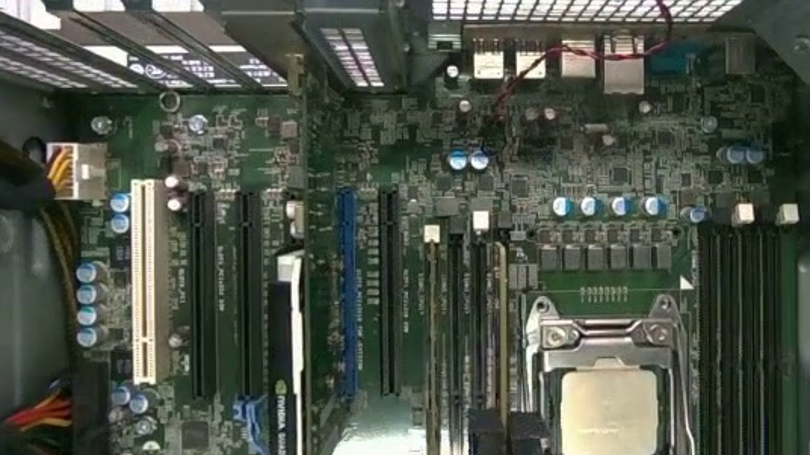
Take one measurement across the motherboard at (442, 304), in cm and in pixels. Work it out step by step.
True size ~ 27.2 cm
Endpoints: (91, 331), (709, 285)
Size in the image = sqrt((709 - 91)**2 + (331 - 285)**2) = 620 px
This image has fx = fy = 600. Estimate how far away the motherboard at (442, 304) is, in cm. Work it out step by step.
Distance = focal length * true size / size in the image = 600 * 27.2 / 620 = 26.3 cm
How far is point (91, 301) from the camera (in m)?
0.251
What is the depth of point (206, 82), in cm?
24.4
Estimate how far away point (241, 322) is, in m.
0.260
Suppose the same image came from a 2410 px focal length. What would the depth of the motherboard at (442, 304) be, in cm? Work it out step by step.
Distance = focal length * true size / size in the image = 2410 * 27.2 / 620 = 105.7 cm
